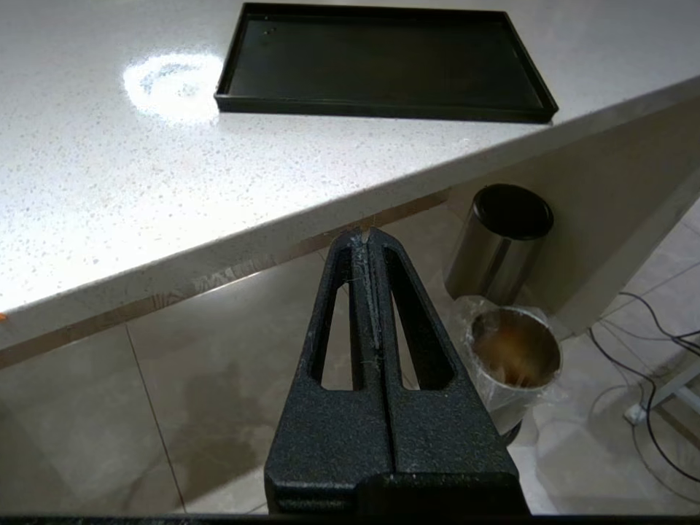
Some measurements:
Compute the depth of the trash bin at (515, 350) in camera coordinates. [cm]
110 centimetres
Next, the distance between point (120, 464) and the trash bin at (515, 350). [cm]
93 centimetres
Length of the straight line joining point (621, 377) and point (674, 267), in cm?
51 centimetres
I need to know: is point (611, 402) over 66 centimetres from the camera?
Yes
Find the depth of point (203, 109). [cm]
49 centimetres
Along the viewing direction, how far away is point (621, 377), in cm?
130 centimetres
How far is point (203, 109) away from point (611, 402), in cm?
123 centimetres
